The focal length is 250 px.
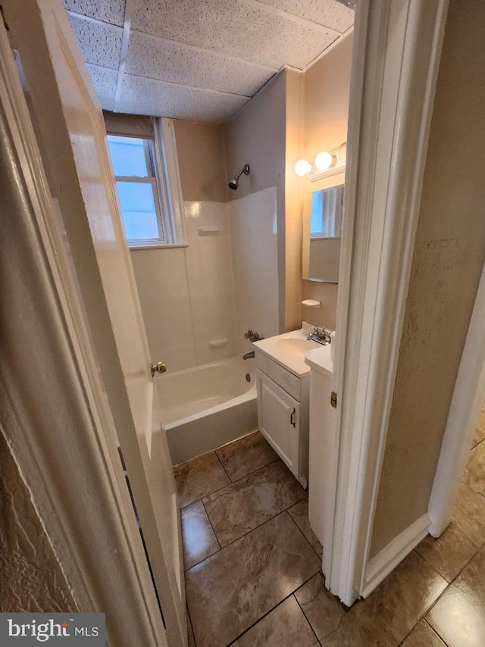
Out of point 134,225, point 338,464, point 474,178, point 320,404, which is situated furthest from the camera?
point 134,225

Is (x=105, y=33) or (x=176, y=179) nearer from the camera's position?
(x=105, y=33)

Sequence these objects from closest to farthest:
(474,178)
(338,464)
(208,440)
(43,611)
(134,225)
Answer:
(43,611)
(474,178)
(338,464)
(208,440)
(134,225)

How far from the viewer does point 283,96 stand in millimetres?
1434

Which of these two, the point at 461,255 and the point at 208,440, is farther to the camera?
the point at 208,440

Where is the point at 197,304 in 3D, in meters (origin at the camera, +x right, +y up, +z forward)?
(-0.43, 0.18, 2.33)

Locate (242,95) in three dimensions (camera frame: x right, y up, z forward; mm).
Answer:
(3, 1510, 1634)

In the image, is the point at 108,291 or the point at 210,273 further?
the point at 210,273

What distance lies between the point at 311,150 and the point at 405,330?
135 cm

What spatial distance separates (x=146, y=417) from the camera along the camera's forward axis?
76 cm

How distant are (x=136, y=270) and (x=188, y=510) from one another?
170cm

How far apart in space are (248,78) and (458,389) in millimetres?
1943

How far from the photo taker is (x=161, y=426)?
3.82 feet

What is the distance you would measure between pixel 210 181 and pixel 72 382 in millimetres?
2247

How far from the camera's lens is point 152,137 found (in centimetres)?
197

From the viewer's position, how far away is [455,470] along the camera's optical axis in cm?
106

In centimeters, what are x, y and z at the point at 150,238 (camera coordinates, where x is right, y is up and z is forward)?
(-83, 77, 221)

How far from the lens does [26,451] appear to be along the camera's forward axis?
0.93 feet

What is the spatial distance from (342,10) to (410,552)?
239cm

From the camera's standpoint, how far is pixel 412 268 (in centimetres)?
63

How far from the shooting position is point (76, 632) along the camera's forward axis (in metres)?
0.35

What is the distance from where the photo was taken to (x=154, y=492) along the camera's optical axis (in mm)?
698

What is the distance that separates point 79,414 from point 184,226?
2055 mm
